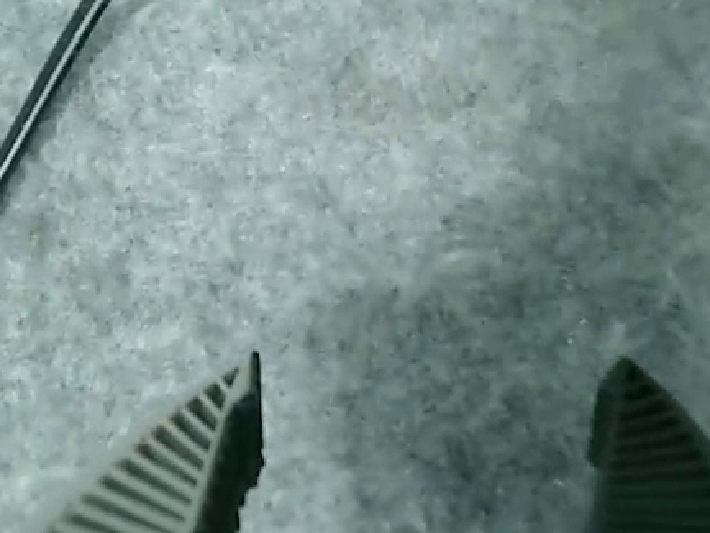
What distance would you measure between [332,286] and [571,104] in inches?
2.27

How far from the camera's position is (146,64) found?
158mm

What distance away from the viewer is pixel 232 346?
14.9 cm

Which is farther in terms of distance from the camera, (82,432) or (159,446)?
(82,432)

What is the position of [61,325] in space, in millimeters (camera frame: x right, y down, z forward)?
(-62, 13, 156)

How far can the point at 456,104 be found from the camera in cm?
14.5

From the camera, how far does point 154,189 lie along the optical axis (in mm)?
155

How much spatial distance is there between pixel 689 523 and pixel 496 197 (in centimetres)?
7.1

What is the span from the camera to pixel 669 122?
0.138m

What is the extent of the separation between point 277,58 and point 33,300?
7.4 cm

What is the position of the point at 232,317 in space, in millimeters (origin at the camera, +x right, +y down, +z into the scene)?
(-25, 10, 149)

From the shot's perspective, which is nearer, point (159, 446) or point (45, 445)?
point (159, 446)

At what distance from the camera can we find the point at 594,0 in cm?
14.2

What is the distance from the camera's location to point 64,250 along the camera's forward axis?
15.8 centimetres

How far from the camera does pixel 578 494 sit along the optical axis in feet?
0.441

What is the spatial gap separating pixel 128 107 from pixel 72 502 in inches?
3.68

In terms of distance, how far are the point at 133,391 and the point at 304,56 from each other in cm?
7.7

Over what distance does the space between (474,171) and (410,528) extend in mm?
69

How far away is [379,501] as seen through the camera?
141 mm

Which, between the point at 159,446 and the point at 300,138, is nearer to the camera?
the point at 159,446

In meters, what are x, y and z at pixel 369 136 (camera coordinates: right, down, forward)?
(0.003, -0.026, 0.148)
